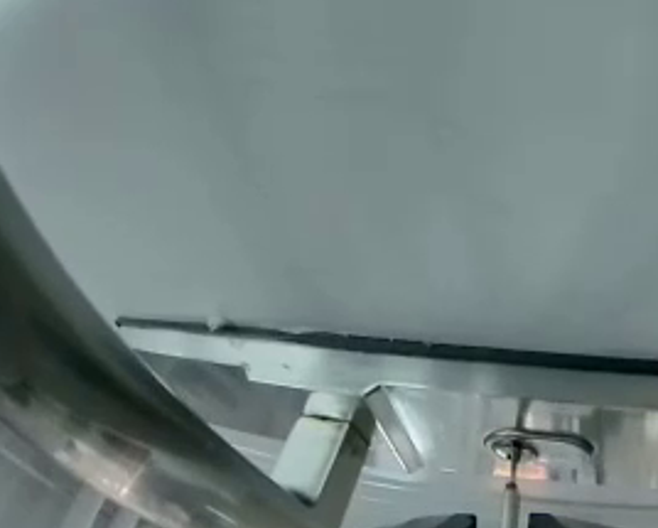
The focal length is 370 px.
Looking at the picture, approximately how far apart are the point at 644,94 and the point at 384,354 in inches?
4.10

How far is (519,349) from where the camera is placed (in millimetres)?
110

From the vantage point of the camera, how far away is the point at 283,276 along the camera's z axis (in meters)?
0.131

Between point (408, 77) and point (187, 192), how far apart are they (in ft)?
0.263

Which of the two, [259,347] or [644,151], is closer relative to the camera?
[644,151]

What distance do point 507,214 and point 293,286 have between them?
0.075 metres

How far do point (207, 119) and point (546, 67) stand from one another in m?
0.084

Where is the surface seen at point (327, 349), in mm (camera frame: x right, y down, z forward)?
(-1, 29, 133)

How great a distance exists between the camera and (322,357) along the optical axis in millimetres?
134

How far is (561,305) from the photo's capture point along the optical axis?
0.285ft

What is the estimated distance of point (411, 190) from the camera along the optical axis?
90mm

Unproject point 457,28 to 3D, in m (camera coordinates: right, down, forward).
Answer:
(0.020, -0.045, 0.065)

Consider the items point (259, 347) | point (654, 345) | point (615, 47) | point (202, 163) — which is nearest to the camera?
point (615, 47)

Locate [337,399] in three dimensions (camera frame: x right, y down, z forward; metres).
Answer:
(0.001, 0.046, 0.129)

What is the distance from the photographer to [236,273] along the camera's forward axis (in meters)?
0.142

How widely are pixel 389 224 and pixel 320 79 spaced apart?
0.038m

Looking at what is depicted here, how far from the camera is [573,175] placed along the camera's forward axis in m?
0.067

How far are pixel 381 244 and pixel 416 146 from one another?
0.030 m

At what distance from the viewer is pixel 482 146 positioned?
0.075 meters

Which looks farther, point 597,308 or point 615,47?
point 597,308

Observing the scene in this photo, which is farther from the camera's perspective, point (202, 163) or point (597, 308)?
point (202, 163)

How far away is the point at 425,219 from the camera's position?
93 millimetres

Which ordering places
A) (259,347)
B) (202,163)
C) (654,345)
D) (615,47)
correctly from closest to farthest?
(615,47)
(654,345)
(202,163)
(259,347)
